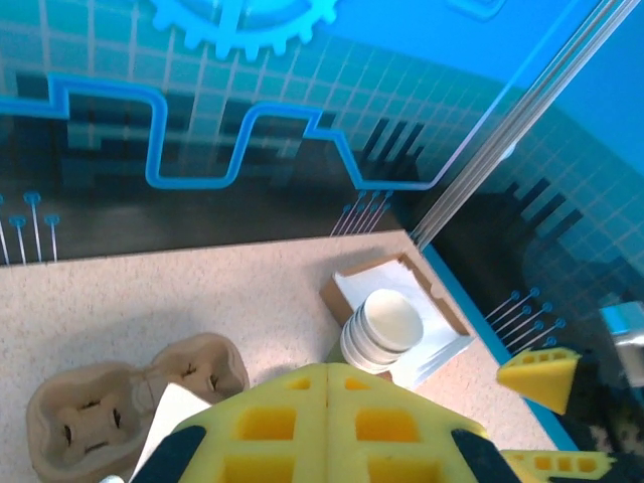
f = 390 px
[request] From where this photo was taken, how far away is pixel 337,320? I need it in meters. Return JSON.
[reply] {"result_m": 0.705}
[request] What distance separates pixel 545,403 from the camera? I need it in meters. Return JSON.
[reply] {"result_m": 0.334}
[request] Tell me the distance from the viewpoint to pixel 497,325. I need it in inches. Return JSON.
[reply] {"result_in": 34.1}
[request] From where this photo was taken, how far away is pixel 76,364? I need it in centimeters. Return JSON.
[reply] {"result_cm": 49.4}
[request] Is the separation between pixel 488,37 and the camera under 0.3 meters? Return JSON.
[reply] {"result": false}
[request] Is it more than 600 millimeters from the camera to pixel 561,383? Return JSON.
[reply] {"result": false}
